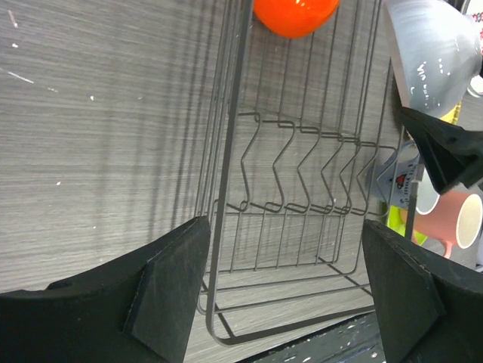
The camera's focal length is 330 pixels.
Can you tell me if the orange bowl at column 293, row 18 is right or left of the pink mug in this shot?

Left.

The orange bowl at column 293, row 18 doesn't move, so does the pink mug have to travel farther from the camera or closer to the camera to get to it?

Closer.

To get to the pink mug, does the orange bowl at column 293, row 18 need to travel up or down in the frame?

Down.

